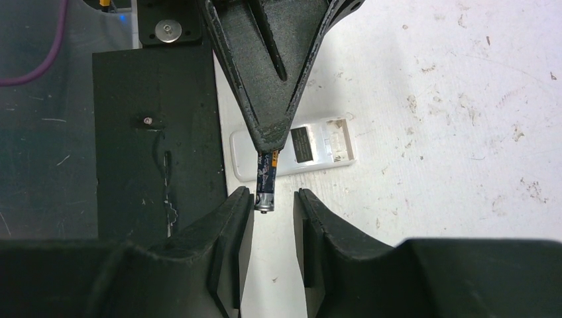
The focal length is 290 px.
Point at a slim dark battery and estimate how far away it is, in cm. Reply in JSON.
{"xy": [266, 158], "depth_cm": 13.9}
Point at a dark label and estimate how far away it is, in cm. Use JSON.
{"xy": [299, 132], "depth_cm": 30.5}
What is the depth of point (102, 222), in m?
0.290
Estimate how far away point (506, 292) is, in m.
0.031
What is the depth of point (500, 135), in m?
0.340
